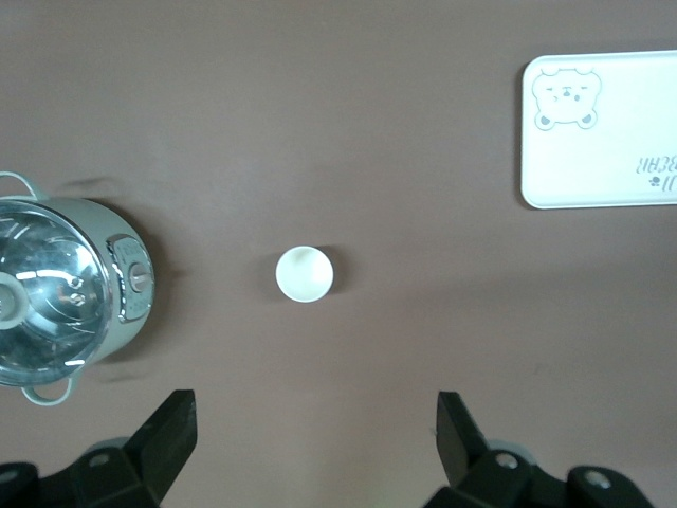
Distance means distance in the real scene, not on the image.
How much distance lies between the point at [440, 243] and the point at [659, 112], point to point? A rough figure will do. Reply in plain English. The 3D distance between the point at [440, 243] and the point at [659, 112] comes to 376mm.
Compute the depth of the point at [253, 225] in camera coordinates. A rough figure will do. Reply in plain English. In camera coordinates, the point at [253, 225] has a depth of 635mm.
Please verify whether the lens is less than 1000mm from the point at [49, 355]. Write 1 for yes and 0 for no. 1
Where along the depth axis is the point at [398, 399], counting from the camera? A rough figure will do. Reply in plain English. In camera coordinates, the point at [398, 399] has a depth of 666mm.
